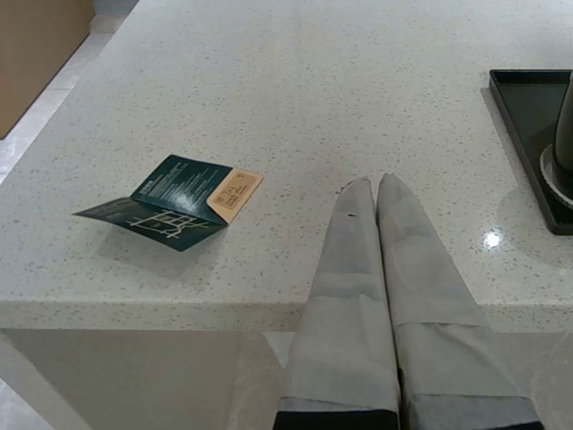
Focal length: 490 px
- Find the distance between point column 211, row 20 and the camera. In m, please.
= 0.727
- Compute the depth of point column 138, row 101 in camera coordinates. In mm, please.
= 567
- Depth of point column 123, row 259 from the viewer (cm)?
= 40.0
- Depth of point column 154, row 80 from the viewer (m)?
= 0.600
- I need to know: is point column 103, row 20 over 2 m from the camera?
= Yes.
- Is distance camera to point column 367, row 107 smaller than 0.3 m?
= No.
